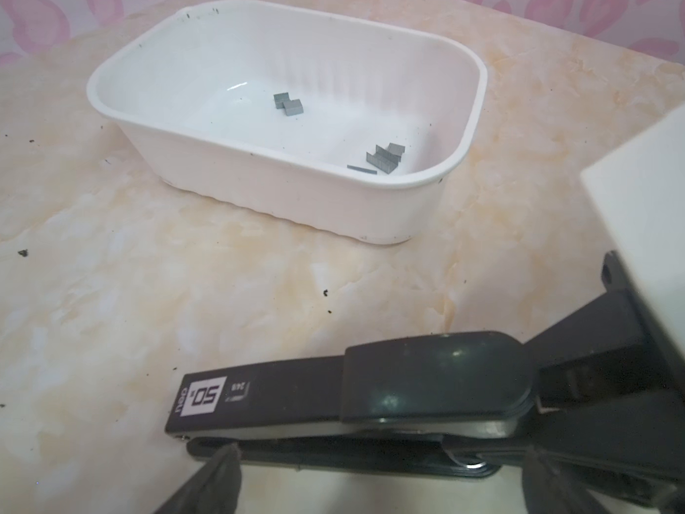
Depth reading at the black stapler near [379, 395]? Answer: 106 mm
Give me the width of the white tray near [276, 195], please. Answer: 162 mm
